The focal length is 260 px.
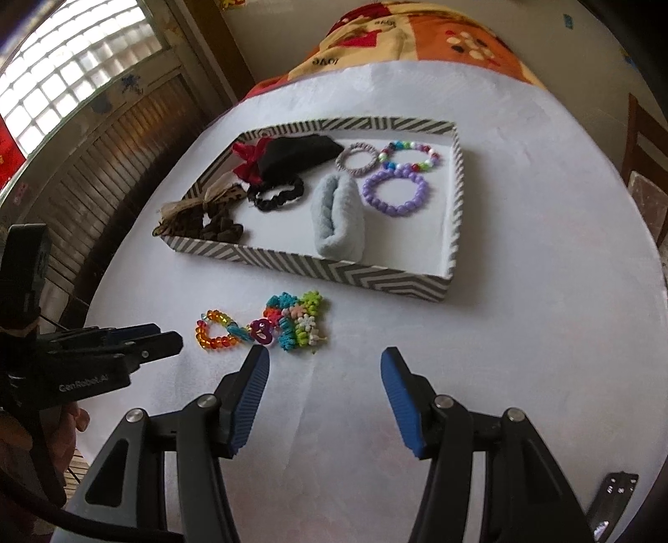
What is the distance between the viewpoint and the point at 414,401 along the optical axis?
78 millimetres

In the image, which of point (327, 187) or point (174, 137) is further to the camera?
point (174, 137)

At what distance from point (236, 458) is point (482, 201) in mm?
319

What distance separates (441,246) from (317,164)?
0.190m

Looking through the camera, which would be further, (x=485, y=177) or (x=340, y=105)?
(x=340, y=105)

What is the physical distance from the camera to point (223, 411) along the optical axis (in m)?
0.073

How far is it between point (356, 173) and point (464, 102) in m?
0.232

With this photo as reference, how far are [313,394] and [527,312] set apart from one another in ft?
0.578

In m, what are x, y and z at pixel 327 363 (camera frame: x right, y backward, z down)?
(0.003, -0.179, 0.056)

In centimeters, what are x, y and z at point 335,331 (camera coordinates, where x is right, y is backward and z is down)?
(0.9, -18.9, 3.4)

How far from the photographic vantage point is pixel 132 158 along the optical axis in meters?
0.432

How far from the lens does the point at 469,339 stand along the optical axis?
6.21 inches

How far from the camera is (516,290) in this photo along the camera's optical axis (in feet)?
0.530

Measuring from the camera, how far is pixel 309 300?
0.649 feet

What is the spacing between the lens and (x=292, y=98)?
37.7 centimetres

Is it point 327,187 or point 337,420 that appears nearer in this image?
point 337,420

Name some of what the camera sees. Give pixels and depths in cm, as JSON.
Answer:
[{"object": "striped tray", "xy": [301, 263], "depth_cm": 19.8}]

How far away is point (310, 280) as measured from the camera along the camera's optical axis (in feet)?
0.708
